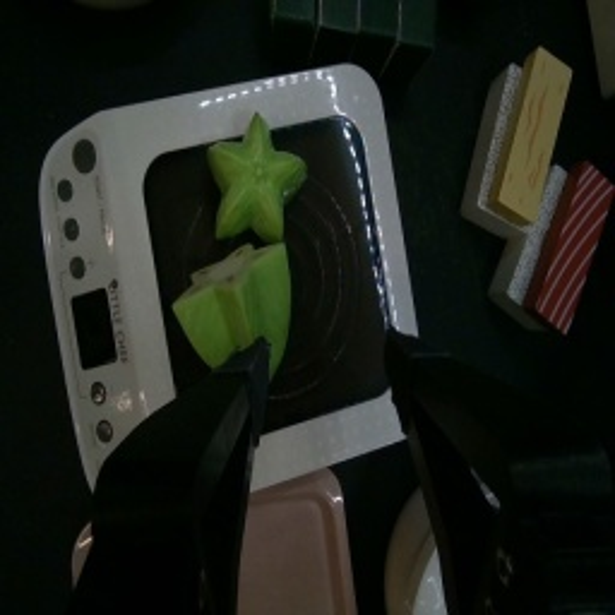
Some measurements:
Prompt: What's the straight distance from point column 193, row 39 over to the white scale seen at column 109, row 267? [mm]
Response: about 113 millimeters

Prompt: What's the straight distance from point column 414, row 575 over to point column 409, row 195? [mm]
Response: about 167 millimeters

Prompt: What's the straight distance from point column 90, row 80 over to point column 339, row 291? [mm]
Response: about 166 millimeters

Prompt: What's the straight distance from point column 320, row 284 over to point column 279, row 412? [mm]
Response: about 54 millimeters

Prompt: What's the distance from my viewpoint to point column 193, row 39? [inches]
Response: about 8.7 inches

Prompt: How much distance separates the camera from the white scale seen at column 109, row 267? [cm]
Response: about 18.6 centimeters

